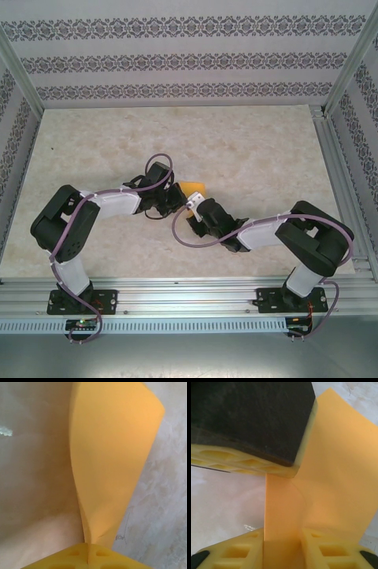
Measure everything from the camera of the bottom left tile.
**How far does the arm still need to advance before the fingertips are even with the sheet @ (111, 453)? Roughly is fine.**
It's 4 cm.

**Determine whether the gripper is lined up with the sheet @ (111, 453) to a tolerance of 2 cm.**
no

